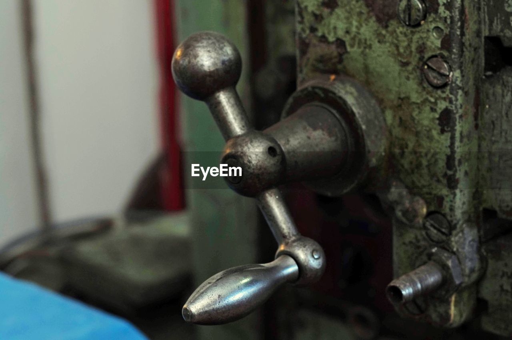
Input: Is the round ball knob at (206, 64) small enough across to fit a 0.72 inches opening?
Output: No
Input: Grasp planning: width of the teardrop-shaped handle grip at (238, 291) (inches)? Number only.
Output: 0.8
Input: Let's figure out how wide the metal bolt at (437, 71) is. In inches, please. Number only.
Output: 0.5
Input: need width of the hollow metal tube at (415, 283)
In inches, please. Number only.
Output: 0.4
